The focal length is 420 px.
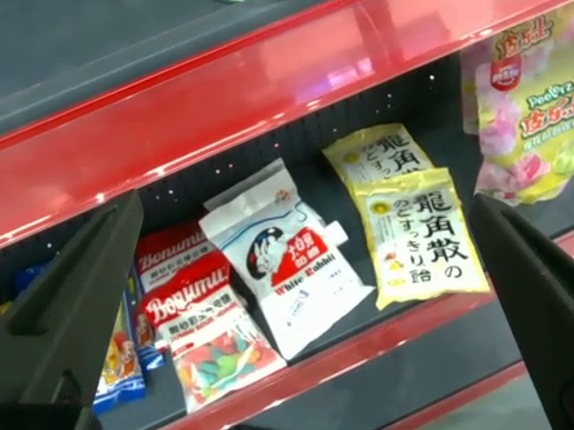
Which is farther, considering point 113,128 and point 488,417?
point 488,417

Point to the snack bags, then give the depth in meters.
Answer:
(406, 231), 0.540 meters

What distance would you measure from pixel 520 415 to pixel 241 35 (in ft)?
3.063

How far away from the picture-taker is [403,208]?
1.844ft

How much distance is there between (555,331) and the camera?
0.092 metres

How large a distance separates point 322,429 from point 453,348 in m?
0.296

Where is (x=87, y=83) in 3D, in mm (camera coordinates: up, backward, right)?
(52, -169, -79)

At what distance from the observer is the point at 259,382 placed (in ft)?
1.602

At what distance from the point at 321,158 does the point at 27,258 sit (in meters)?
0.445

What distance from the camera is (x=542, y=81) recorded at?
1.537 feet

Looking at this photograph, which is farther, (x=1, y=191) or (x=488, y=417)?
(x=488, y=417)

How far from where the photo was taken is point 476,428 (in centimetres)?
82.7

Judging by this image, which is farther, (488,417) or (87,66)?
(488,417)

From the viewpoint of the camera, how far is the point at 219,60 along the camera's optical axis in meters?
0.173

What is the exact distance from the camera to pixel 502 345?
0.822 metres

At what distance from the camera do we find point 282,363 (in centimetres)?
49.3

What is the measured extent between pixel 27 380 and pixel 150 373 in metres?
0.486

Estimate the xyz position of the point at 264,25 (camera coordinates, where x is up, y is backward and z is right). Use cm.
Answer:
(7.7, -17.5, -0.9)
